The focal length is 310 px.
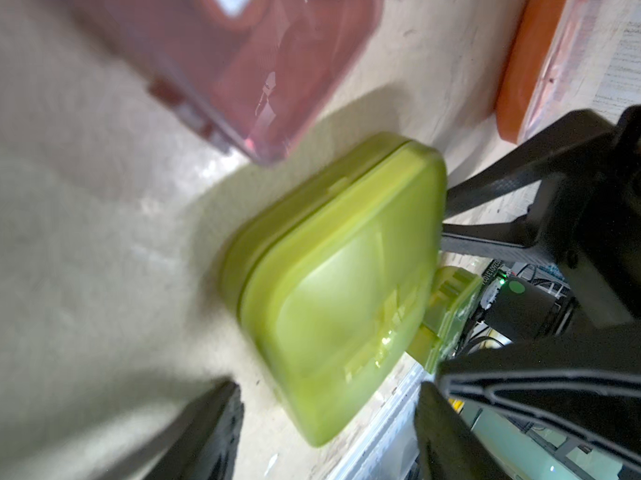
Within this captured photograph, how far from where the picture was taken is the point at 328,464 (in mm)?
211

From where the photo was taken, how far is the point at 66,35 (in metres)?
0.04

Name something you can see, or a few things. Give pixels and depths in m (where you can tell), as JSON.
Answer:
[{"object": "brown pillbox", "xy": [264, 45]}, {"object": "orange pillbox", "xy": [546, 45], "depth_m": 0.117}]

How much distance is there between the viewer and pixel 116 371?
62 mm

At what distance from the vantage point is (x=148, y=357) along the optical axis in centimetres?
6.6

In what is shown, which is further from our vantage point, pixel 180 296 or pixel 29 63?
pixel 180 296

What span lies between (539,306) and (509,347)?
0.28 metres

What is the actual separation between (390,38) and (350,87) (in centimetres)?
1.7

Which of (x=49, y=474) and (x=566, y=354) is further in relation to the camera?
(x=566, y=354)

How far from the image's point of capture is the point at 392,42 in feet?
0.24

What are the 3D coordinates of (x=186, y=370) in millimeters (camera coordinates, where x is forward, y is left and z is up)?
(75, 31, -28)

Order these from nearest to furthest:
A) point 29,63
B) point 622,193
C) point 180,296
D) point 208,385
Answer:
point 29,63 < point 180,296 < point 208,385 < point 622,193

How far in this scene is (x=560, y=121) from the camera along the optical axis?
0.12 meters

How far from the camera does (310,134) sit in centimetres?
6.6

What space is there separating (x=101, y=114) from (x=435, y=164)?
71 millimetres

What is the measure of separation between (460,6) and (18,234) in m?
0.11

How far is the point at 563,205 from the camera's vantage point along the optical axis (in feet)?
0.42

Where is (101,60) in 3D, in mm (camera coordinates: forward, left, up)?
(40, 28, 22)
